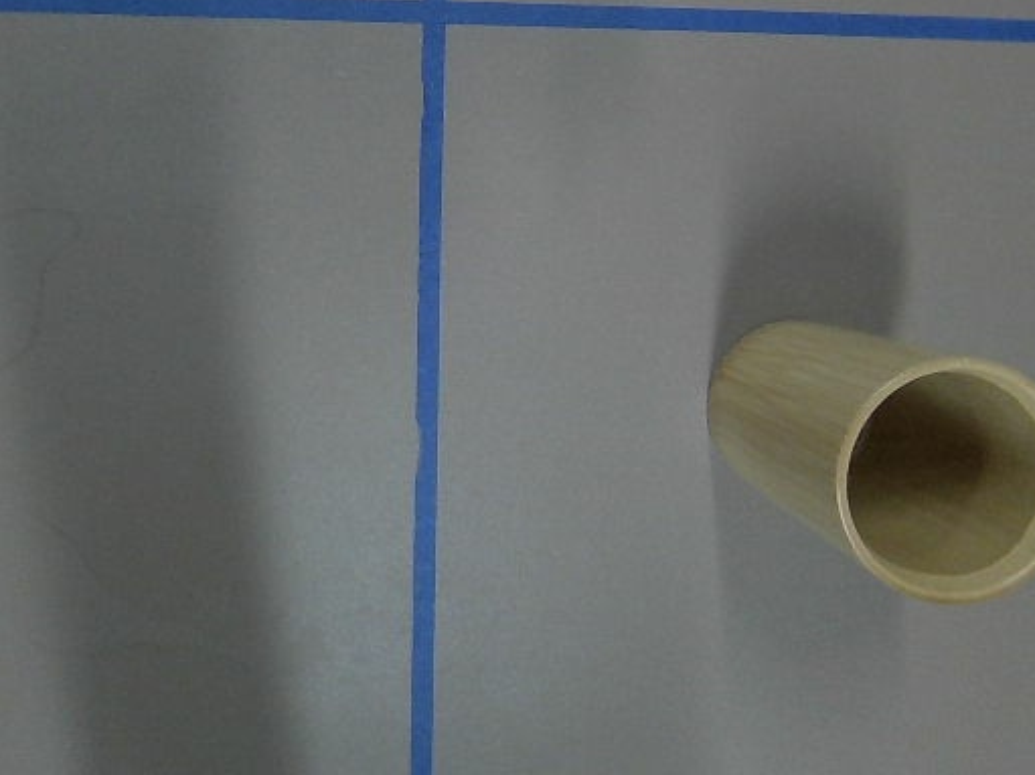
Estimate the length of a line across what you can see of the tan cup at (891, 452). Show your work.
Physical size ~ 7.2 cm
Opposite edges: (867, 565), (914, 349)
Apparent size = sqrt((914 - 867)**2 + (565 - 349)**2) = 221 px
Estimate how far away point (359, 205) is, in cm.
40.9
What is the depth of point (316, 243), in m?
0.41
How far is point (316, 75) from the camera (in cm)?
40.5
